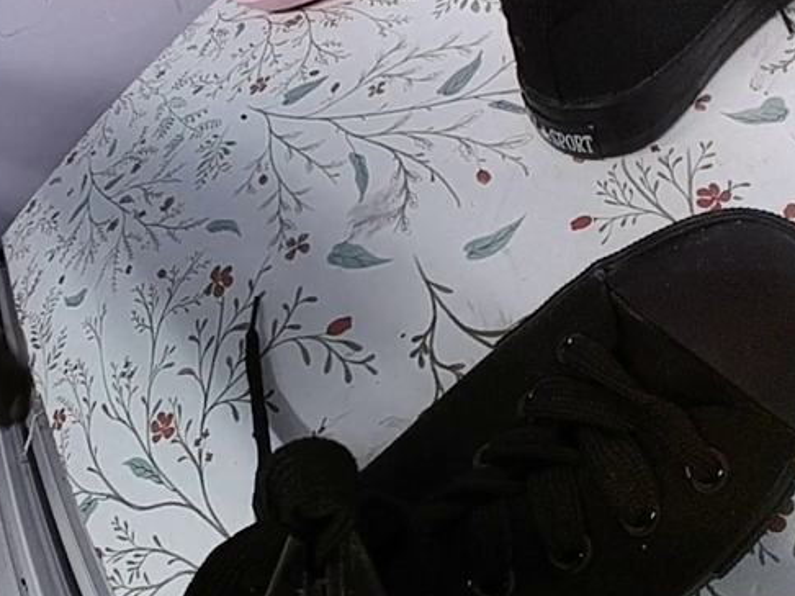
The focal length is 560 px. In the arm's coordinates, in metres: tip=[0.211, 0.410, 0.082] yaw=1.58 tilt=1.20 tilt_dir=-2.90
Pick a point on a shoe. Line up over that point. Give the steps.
Shoe: at (627, 17)
Where the gripper would land: (454, 584)
Offset right in the picture ≈ 0.112 m
Offset up in the picture ≈ 0.146 m
Picture right, in the arm's axes = (cos(yaw), sin(yaw)) = (cos(1.58), sin(1.58)) = (-0.009, 1.000)
Picture up, in the arm's axes = (-sin(yaw), cos(yaw)) = (-1.000, -0.009)
Move = offset right × picture right + offset up × picture up = 0.112 × (-0.009, 1.000) + 0.146 × (-1.000, -0.009) = (-0.147, 0.111) m
New position = tip + move = (0.211, 0.410) + (-0.147, 0.111) = (0.064, 0.521) m
Distance to move = √((-0.147)² + 0.111²) = 0.184 m
Lined up to begin with (within 0.02 m)? 0.184 ≥ 0.02, so no
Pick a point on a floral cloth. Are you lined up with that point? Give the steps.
Floral cloth: at (336, 159)
Where the gripper would land: (454, 584)
Offset right in the picture ≈ -0.029 m
Offset up in the picture ≈ 0.200 m
Picture right, in the arm's axes = (cos(yaw), sin(yaw)) = (cos(1.58), sin(1.58)) = (-0.009, 1.000)
Picture up, in the arm's axes = (-sin(yaw), cos(yaw)) = (-1.000, -0.009)
Move = offset right × picture right + offset up × picture up = -0.029 × (-0.009, 1.000) + 0.200 × (-1.000, -0.009) = (-0.200, -0.031) m
New position = tip + move = (0.211, 0.410) + (-0.200, -0.031) = (0.011, 0.379) m
Distance to move = √((-0.200)² + (-0.031)²) = 0.202 m
Lined up (within 0.02 m)? 0.202 ≥ 0.02, so no
